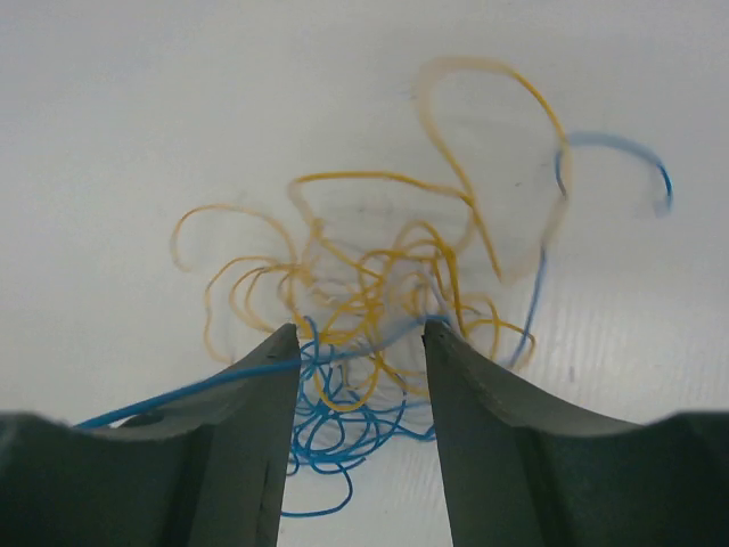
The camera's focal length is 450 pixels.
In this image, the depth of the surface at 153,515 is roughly 0.054 m.
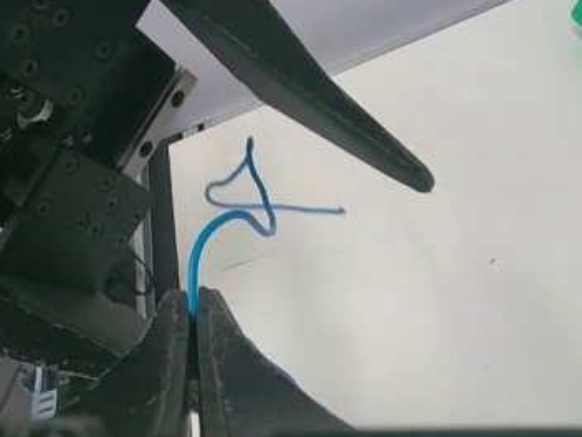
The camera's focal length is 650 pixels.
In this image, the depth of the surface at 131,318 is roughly 0.197 m.
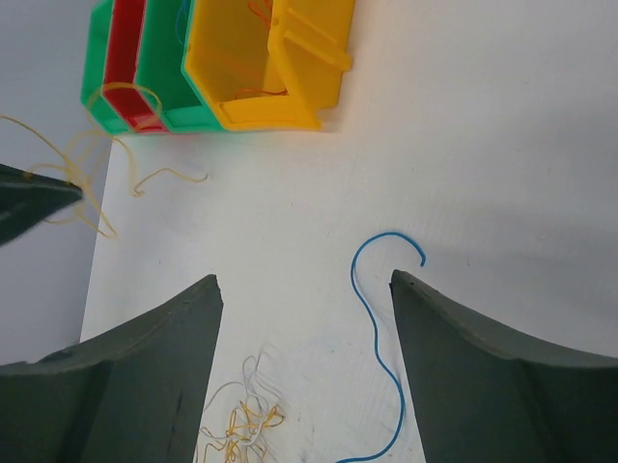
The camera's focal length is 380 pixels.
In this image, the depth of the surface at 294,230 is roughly 0.327 m.
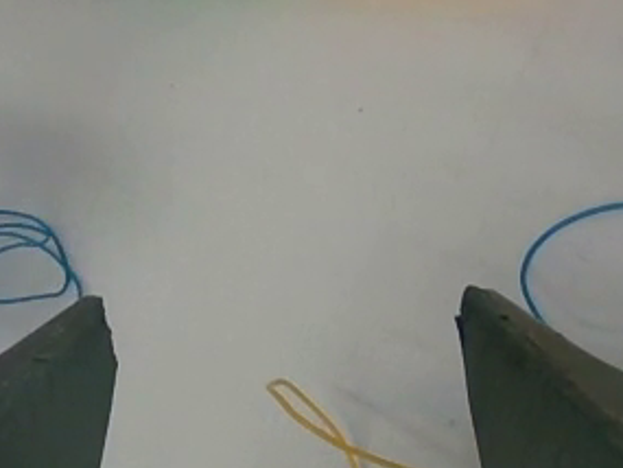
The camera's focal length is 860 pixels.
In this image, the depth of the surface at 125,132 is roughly 0.392 m.
